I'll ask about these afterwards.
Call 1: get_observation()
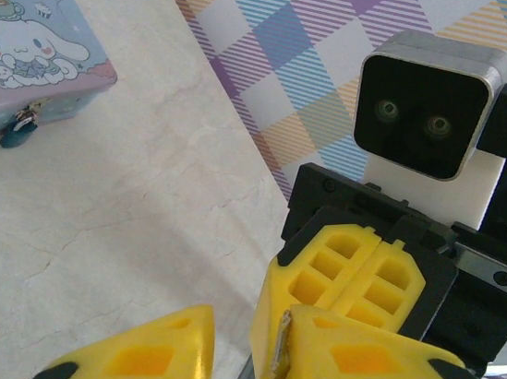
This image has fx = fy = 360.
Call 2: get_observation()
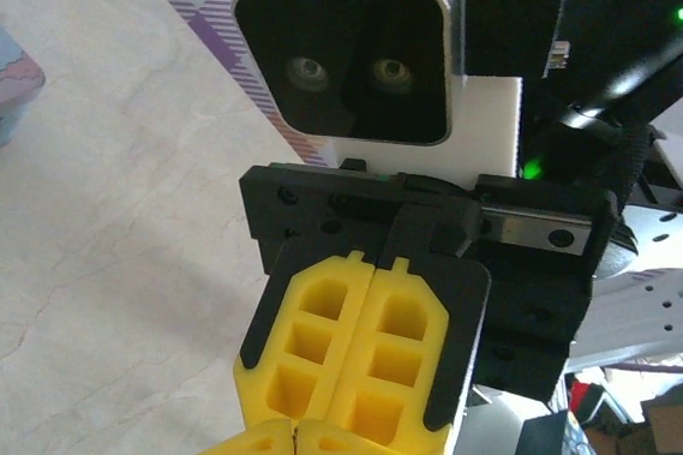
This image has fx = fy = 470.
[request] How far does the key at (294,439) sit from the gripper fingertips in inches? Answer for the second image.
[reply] 0.5 in
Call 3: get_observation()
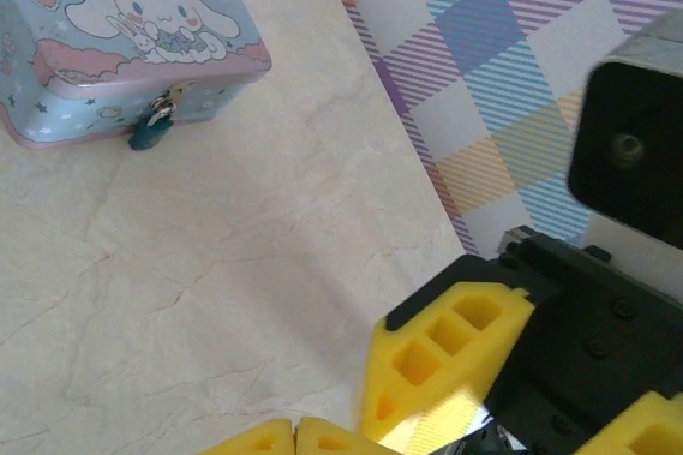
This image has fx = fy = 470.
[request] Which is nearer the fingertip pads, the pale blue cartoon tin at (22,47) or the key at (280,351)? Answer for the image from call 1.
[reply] the key
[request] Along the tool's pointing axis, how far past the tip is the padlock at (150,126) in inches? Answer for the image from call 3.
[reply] 10.2 in
